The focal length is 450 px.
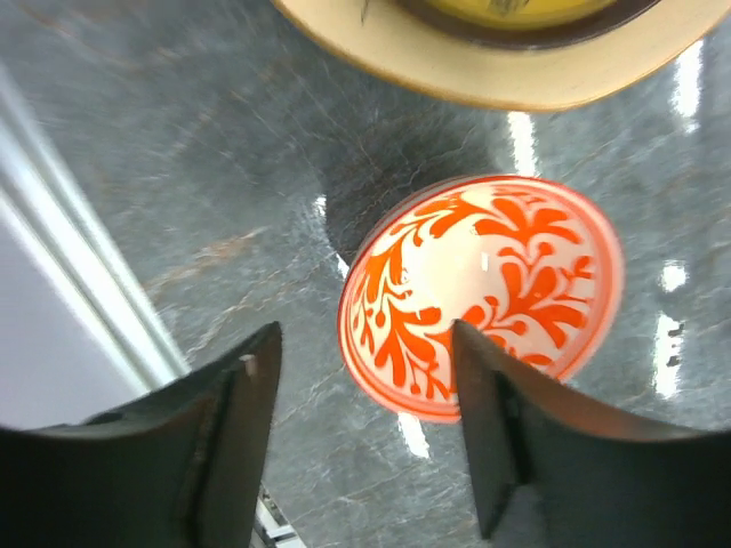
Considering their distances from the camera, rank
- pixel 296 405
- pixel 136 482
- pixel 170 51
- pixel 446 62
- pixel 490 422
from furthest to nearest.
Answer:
pixel 296 405
pixel 170 51
pixel 446 62
pixel 490 422
pixel 136 482

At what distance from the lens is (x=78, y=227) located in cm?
19.9

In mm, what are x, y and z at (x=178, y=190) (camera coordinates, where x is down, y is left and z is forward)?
(-38, 85, 196)

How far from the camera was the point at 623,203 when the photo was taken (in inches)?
8.99

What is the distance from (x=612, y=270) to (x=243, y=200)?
158 mm

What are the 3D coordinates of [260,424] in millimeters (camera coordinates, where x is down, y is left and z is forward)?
(39, 29, 116)

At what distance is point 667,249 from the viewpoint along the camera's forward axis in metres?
0.246

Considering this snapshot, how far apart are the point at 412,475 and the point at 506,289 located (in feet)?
0.548

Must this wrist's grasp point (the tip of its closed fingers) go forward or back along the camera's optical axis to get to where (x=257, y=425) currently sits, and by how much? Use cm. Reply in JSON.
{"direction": "back", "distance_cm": 3.7}

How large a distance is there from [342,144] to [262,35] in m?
0.052

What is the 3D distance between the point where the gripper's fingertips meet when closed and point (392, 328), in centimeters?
6.6

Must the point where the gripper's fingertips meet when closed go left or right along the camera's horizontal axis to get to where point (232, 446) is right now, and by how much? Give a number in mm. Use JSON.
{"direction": "left", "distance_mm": 27}

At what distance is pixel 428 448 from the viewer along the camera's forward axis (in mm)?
301

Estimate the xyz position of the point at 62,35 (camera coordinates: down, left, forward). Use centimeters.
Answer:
(-8.8, 11.4, 16.3)

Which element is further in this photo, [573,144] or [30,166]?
[573,144]

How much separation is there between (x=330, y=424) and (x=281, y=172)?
16.0 cm

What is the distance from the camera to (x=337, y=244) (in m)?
0.219

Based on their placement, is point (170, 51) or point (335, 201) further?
point (335, 201)

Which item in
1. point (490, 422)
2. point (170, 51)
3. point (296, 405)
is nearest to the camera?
point (490, 422)

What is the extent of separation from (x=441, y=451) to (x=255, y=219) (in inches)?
7.98

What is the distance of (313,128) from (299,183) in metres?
0.025

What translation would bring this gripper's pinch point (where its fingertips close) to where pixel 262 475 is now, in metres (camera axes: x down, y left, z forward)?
(0.035, 0.028, -0.030)

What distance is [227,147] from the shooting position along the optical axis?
0.190 meters

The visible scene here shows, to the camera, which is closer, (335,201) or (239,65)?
(239,65)

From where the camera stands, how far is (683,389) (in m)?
0.307

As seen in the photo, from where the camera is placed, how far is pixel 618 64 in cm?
15.7

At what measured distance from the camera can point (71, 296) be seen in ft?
0.706
